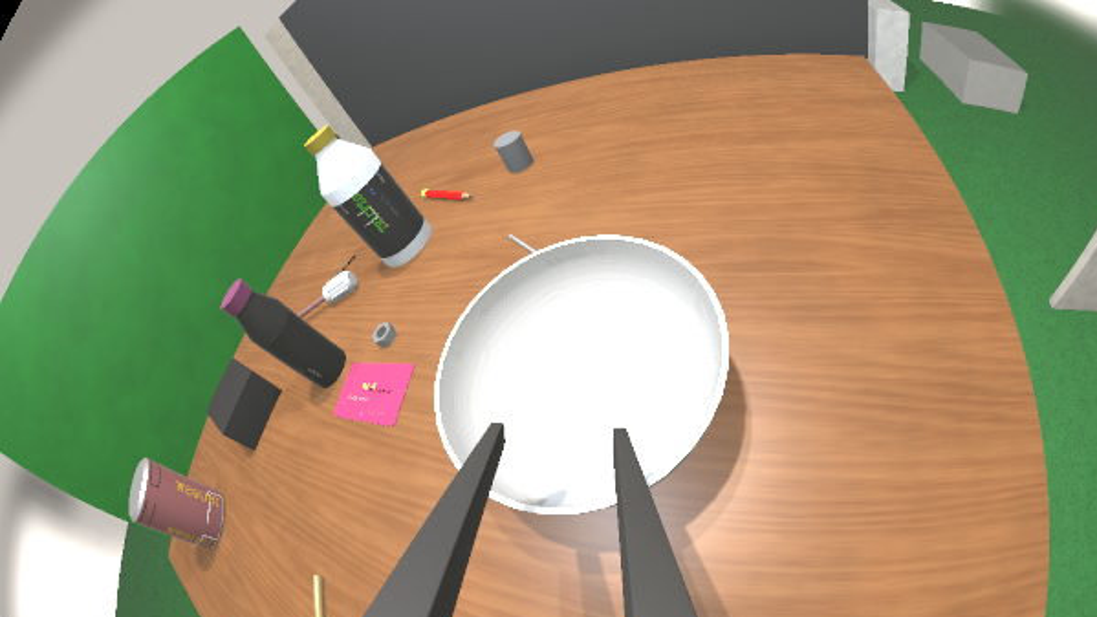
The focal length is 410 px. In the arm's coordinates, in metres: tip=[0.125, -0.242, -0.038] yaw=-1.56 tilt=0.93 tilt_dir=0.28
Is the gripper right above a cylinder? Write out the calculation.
Cylinder: pixel (513, 151)
Spot straight below the gripper: (601, 470)
Error right in the picture ≈ -0.091 m
Error up in the picture ≈ 0.315 m
Picture right, in the arm's axes = (cos(yaw), sin(yaw)) = (cos(-1.56), sin(-1.56)) = (0.011, -1.000)
Picture up, in the arm's axes = (-sin(yaw), cos(yaw)) = (1.000, 0.011)
Move = error right × picture right + error up × picture up = -0.091 × (0.011, -1.000) + 0.315 × (1.000, 0.011) = (0.314, 0.094) m
Target = tip + move = (0.125, -0.242) + (0.314, 0.094) = (0.439, -0.148) m
Length of the move = √(0.314² + 0.094²) = 0.328 m
Lined up (within 0.02 m)? 0.328 ≥ 0.02, so no
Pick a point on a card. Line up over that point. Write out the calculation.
Card: pixel (374, 392)
Spot straight below the gripper: (601, 470)
Error right in the picture ≈ -0.199 m
Error up in the picture ≈ 0.067 m
Picture right, in the arm's axes = (cos(yaw), sin(yaw)) = (cos(-1.56), sin(-1.56)) = (0.011, -1.000)
Picture up, in the arm's axes = (-sin(yaw), cos(yaw)) = (1.000, 0.011)
Move = error right × picture right + error up × picture up = -0.199 × (0.011, -1.000) + 0.067 × (1.000, 0.011) = (0.065, 0.200) m
Target = tip + move = (0.125, -0.242) + (0.065, 0.200) = (0.190, -0.042) m
Length of the move = √(0.065² + 0.200²) = 0.210 m
Lined up to begin with (within 0.02 m)? 0.210 ≥ 0.02, so no
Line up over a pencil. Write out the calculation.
Pencil: pixel (445, 194)
Spot straight below the gripper: (601, 470)
Error right in the picture ≈ -0.185 m
Error up in the picture ≈ 0.304 m
Picture right, in the arm's axes = (cos(yaw), sin(yaw)) = (cos(-1.56), sin(-1.56)) = (0.011, -1.000)
Picture up, in the arm's axes = (-sin(yaw), cos(yaw)) = (1.000, 0.011)
Move = error right × picture right + error up × picture up = -0.185 × (0.011, -1.000) + 0.304 × (1.000, 0.011) = (0.302, 0.188) m
Target = tip + move = (0.125, -0.242) + (0.302, 0.188) = (0.427, -0.054) m
Length of the move = √(0.302² + 0.188²) = 0.356 m
Lined up to begin with (within 0.02 m)? 0.356 ≥ 0.02, so no
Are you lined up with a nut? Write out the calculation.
Nut: pixel (385, 335)
Spot straight below the gripper: (601, 470)
Error right in the picture ≈ -0.195 m
Error up in the picture ≈ 0.117 m
Picture right, in the arm's axes = (cos(yaw), sin(yaw)) = (cos(-1.56), sin(-1.56)) = (0.011, -1.000)
Picture up, in the arm's axes = (-sin(yaw), cos(yaw)) = (1.000, 0.011)
Move = error right × picture right + error up × picture up = -0.195 × (0.011, -1.000) + 0.117 × (1.000, 0.011) = (0.115, 0.196) m
Target = tip + move = (0.125, -0.242) + (0.115, 0.196) = (0.240, -0.046) m
Length of the move = √(0.115² + 0.196²) = 0.227 m
Lined up (within 0.02 m)? 0.227 ≥ 0.02, so no
